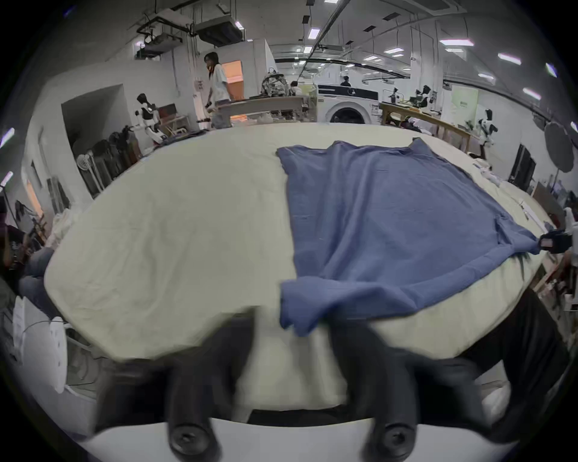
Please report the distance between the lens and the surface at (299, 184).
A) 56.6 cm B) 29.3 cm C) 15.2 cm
B)
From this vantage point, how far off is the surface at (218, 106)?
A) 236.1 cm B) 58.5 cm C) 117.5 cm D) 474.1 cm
C)
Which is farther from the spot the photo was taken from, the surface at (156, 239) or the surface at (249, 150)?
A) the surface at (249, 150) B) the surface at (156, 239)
A)
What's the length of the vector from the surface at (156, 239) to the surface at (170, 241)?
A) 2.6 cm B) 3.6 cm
B)
